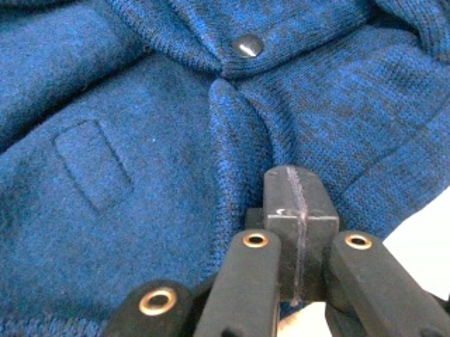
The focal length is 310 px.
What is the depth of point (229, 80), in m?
0.130
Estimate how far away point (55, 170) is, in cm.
11.8
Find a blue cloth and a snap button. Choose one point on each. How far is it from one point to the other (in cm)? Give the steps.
Blue cloth: pixel (128, 127), depth ≈ 12.9 cm
Snap button: pixel (246, 45), depth ≈ 12.6 cm
Gap in the image plane ≈ 6.0 cm
Depth gap = 12.9 − 12.6 = 0.3 cm
Distance = √(gap in the image plane² + depth gap²) = √(6.0² + 0.3²) = 6.0 cm
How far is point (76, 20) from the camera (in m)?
0.147
